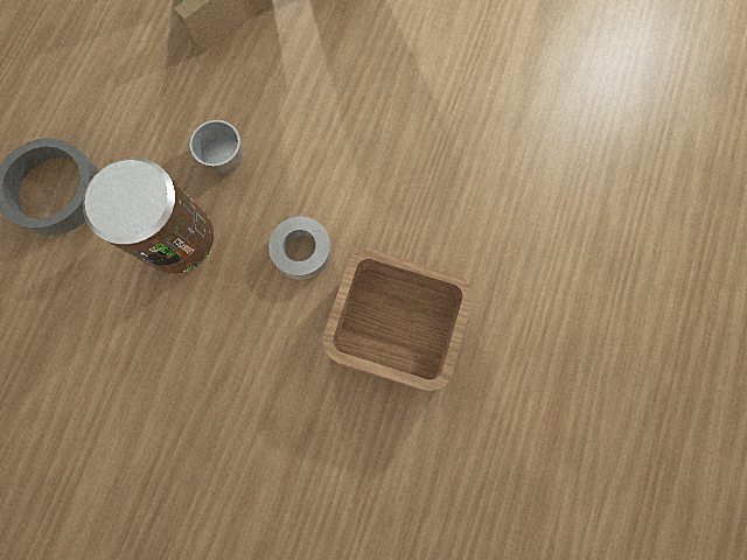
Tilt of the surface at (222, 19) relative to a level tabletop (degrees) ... 90
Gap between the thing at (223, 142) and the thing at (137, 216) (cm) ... 3.7
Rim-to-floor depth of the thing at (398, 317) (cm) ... 4.0
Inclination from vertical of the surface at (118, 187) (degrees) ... 90
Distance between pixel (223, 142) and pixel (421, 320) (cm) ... 27.7
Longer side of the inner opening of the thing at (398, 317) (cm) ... 9.8
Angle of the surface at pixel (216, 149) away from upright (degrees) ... 90
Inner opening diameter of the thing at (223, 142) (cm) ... 4.5
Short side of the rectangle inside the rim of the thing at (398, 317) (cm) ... 8.7
